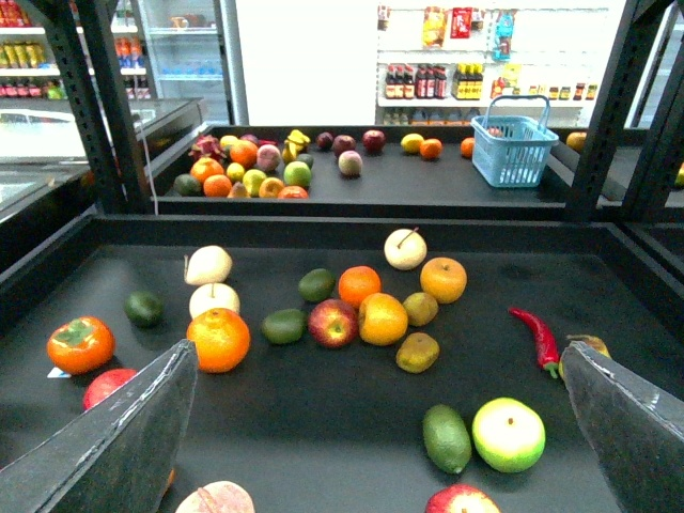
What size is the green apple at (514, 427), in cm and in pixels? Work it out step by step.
Actual size ≈ 8.6 cm
Endpoints: (484, 458), (533, 410)
Apparent size = √((533 − 484)² + (458 − 410)²) = 69 px
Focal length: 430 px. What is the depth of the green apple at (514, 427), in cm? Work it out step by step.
Distance from the camera = focal length × actual size / apparent size = 430 × 8.6 / 69 = 53.6 cm
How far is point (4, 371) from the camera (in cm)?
66.9
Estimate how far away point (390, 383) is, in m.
0.646
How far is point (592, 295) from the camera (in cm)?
83.8
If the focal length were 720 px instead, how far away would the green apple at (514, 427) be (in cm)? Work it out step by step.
Distance from the camera = focal length × actual size / apparent size = 720 × 8.6 / 69 = 89.7 cm
